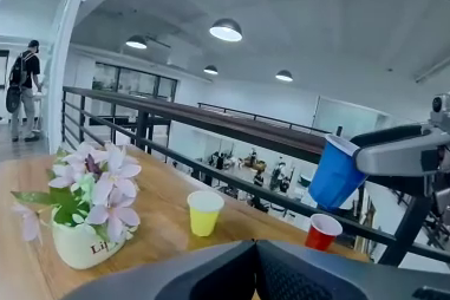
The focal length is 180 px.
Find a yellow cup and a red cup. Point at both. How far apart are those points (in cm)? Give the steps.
Yellow cup: at (206, 204), depth ≈ 35.0 cm
Red cup: at (324, 227), depth ≈ 37.1 cm
Offset across the image ≈ 26.4 cm
Depth offset = 37.1 - 35.0 = 2.1 cm
Distance = √(offset across the image² + depth offset²) = √(26.4² + 2.1²) = 26.5 cm
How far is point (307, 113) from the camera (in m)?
5.570
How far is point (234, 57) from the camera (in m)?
5.770
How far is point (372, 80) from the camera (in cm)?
424.8
